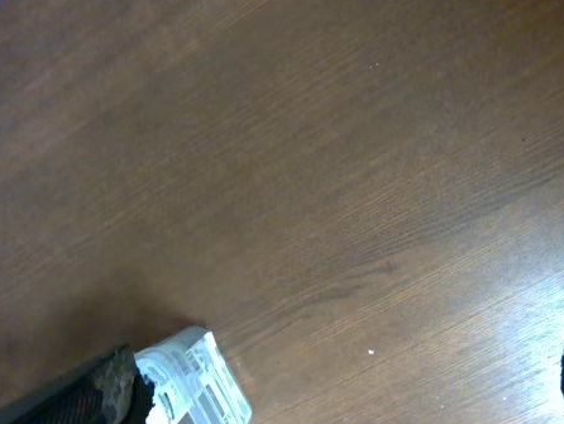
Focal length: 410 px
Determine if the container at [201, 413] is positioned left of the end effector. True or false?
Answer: True
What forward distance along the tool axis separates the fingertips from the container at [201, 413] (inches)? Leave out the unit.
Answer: 6.0
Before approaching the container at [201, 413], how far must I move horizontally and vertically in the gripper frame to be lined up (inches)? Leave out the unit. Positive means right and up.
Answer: [-4.1, -7.9]
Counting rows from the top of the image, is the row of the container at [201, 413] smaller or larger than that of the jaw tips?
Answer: Larger
